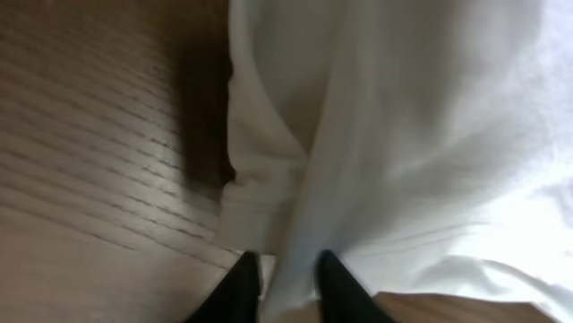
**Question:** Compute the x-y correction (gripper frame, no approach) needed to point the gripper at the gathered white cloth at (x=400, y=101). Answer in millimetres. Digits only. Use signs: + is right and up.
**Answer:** [+46, +43]

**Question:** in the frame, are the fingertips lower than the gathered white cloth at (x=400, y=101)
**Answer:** yes

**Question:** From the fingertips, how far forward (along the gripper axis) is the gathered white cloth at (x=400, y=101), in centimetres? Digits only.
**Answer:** 4.4

